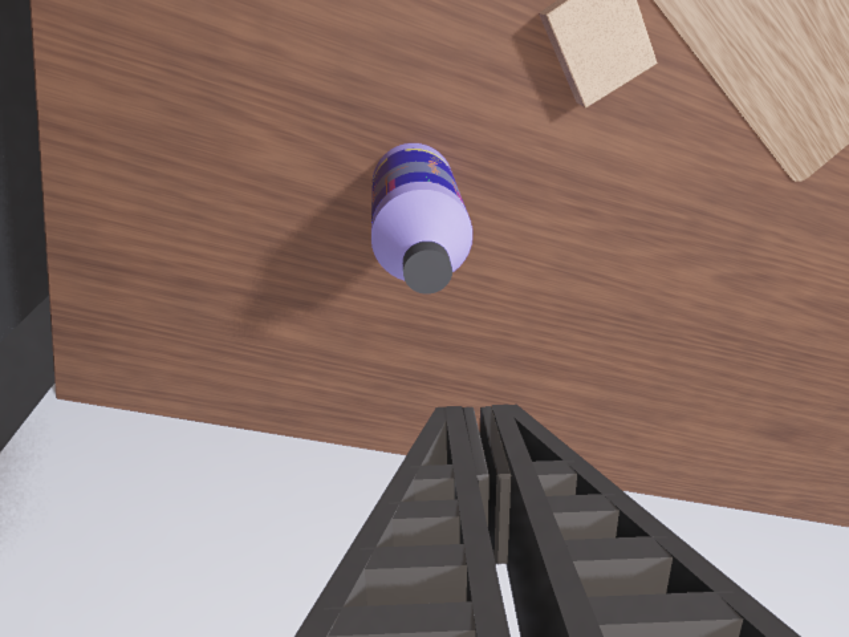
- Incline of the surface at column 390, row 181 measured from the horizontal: 90 deg
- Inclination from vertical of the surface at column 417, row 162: 0 deg
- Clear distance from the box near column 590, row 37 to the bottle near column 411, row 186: 11.2 centimetres
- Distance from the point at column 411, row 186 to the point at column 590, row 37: 17.4 centimetres
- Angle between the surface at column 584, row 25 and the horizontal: 0 deg
